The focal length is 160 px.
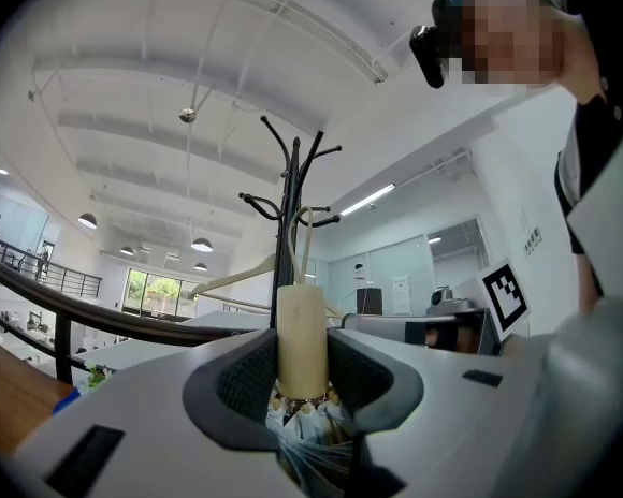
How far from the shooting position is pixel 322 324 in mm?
99

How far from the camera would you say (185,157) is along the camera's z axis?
96.99 inches

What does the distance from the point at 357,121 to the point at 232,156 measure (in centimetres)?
236.3

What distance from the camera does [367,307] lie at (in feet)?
3.746

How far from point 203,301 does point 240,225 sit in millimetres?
3748

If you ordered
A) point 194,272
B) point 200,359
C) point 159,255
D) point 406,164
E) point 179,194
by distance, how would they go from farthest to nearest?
point 194,272, point 159,255, point 179,194, point 406,164, point 200,359

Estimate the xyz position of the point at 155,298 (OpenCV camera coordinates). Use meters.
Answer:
(-6.516, 2.080, 4.926)

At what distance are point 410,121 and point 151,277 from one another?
28.236 feet

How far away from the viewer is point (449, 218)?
2.238m

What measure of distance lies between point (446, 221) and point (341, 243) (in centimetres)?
245.1

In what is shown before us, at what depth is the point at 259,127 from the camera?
7.220ft

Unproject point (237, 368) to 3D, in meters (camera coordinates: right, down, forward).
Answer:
(-0.033, 0.055, 0.060)

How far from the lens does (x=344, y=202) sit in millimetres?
1716

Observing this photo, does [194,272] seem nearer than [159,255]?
No

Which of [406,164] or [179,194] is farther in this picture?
[179,194]

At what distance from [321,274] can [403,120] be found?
12.300ft

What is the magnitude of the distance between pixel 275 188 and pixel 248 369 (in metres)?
3.846

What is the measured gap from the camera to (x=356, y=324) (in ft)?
0.485

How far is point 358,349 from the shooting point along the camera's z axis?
3.04 inches

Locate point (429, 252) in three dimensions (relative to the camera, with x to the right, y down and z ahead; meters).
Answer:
(2.056, 0.057, 2.516)

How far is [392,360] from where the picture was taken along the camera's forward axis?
0.061m

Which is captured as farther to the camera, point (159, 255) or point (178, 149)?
point (159, 255)

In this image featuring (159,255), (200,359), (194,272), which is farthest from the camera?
(194,272)
